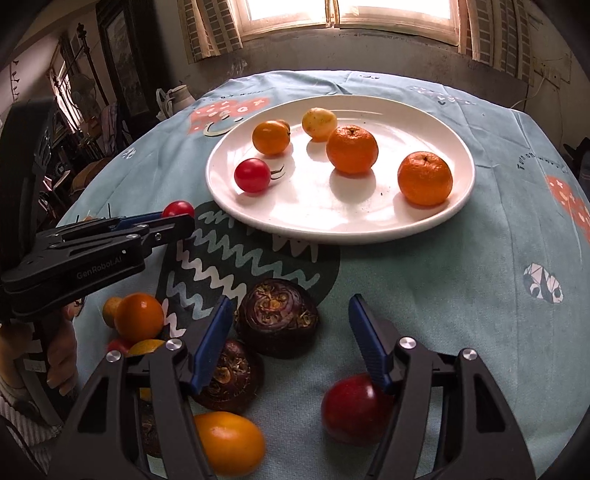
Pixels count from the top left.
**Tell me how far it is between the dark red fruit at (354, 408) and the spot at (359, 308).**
roughly 4.8 cm

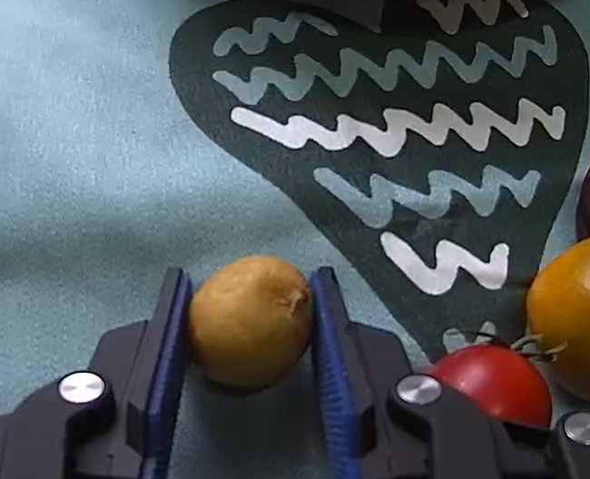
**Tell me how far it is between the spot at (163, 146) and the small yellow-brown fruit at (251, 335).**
roughly 6.5 cm

